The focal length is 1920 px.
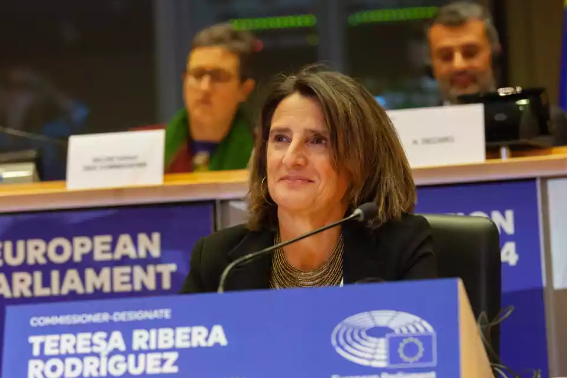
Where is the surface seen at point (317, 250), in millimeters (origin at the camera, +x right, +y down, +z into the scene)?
(74, 134, 4186)

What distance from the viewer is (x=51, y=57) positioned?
11842 millimetres

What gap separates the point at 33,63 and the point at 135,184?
592cm

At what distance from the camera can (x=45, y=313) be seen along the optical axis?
2793 mm

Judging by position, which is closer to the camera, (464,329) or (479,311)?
(464,329)

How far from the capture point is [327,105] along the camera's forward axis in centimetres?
416

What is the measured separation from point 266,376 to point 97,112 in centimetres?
928

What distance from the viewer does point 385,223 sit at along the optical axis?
4232 millimetres

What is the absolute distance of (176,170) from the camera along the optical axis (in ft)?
25.3

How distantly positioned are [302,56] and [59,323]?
29.4ft

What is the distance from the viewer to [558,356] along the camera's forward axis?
5554mm

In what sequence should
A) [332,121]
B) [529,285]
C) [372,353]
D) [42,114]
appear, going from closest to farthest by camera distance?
[372,353], [332,121], [529,285], [42,114]

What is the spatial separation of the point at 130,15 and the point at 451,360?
31.1ft

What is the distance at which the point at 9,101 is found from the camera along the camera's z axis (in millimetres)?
11838

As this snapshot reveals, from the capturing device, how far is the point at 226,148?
7.61 meters

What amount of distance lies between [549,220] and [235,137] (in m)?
2.22

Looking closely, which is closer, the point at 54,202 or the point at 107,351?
the point at 107,351

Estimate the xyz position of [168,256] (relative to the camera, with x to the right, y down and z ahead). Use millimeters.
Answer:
(-357, 209, 5946)

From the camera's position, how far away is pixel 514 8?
10.9 m

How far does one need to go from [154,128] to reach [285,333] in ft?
19.2

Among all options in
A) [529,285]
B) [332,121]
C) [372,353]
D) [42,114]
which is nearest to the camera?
[372,353]

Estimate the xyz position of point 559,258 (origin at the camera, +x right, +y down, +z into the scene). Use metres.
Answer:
(0.81, 0.20, 5.61)

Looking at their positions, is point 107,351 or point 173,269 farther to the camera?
point 173,269
